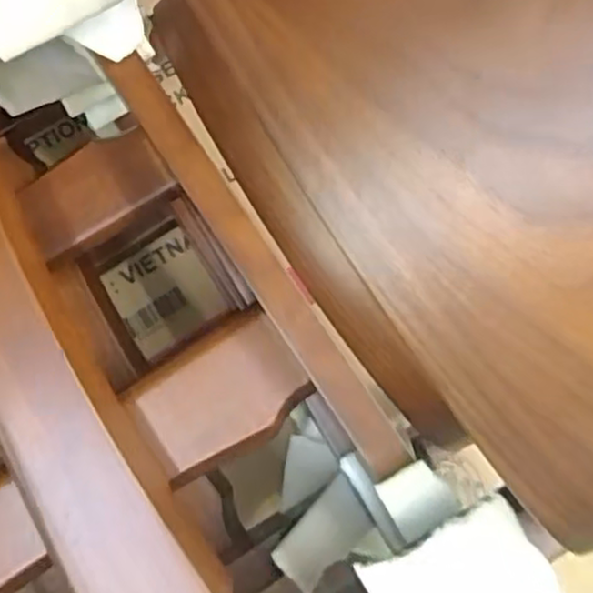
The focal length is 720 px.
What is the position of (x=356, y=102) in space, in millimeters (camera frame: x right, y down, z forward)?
(26, -88, 322)

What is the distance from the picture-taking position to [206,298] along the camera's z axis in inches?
33.97

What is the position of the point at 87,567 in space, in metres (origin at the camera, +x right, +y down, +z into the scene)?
(-0.132, 0.164, 0.470)

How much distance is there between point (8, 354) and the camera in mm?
466

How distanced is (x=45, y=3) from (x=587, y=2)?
34.8cm

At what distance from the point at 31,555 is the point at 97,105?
427mm

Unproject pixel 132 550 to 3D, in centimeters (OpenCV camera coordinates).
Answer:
(-10.4, 15.3, 47.1)

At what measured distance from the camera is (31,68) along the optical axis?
59.6 centimetres

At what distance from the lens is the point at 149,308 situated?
84.9 centimetres

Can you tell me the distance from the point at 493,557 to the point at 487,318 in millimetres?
192

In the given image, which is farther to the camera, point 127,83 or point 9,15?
point 127,83

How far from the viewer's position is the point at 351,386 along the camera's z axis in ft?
1.765

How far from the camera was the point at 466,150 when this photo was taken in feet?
1.023

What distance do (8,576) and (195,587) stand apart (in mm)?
141

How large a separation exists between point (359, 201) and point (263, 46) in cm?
8.6

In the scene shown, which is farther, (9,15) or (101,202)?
(101,202)

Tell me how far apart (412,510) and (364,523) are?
0.126 m

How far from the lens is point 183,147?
1.745 ft

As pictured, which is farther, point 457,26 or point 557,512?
point 557,512

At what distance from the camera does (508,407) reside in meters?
0.348

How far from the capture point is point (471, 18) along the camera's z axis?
0.291m

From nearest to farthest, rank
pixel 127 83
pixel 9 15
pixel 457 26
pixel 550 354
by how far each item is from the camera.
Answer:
pixel 457 26
pixel 550 354
pixel 9 15
pixel 127 83

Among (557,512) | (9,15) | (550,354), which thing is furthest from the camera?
(9,15)
